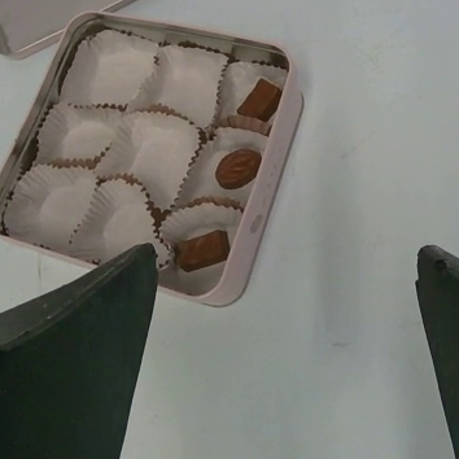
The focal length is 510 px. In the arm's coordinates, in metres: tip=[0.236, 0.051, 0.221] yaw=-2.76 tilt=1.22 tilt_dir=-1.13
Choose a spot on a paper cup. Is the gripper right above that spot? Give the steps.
Paper cup: pixel (47, 206)
Where the gripper would land: (336, 320)
Error right in the picture ≈ -0.218 m
Error up in the picture ≈ 0.086 m
Picture right, in the arm's axes = (cos(yaw), sin(yaw)) = (cos(-2.76), sin(-2.76)) = (-0.928, -0.372)
Picture up, in the arm's axes = (-sin(yaw), cos(yaw)) = (0.372, -0.928)
Move = error right × picture right + error up × picture up = -0.218 × (-0.928, -0.372) + 0.086 × (0.372, -0.928) = (0.234, 0.001) m
Target = tip + move = (0.236, 0.051) + (0.234, 0.001) = (0.470, 0.052) m
Distance to move = √(0.234² + 0.001²) = 0.234 m
Lined up (within 0.02 m)? 0.234 ≥ 0.02, so no
